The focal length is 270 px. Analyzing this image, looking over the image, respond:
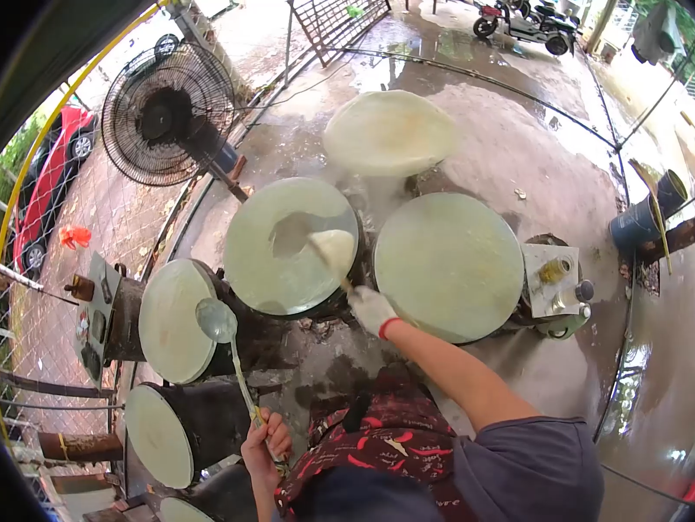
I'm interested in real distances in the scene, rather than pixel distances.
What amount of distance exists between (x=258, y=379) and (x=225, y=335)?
3.485 feet

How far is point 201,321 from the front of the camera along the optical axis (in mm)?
472

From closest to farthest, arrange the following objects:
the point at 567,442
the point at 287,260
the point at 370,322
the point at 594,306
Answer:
the point at 567,442
the point at 370,322
the point at 287,260
the point at 594,306

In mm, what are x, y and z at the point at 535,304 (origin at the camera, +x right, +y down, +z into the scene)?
(729, 169, 841)

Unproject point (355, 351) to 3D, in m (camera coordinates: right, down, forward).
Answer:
(0.037, 0.478, 1.367)

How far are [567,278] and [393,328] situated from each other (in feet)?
2.972

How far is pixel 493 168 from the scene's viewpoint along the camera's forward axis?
1641 mm

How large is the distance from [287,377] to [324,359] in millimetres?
242

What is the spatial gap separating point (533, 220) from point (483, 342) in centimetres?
91.4

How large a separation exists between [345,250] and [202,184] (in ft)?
6.207

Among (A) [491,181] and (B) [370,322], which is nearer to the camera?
(B) [370,322]

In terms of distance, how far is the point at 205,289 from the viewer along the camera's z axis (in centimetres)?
69.9

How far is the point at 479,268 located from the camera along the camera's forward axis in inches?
23.50

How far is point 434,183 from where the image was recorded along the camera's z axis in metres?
1.655

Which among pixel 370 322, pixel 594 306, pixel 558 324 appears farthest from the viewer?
pixel 594 306

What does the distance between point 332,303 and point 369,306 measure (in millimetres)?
159

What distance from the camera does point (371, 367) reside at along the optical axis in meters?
1.303

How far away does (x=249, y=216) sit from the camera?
0.722 metres

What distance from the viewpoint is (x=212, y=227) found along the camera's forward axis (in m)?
1.731

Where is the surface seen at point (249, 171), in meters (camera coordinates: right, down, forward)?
(-0.769, -0.687, 1.893)

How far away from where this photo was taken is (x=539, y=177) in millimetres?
1580

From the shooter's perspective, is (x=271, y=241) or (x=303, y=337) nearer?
(x=271, y=241)
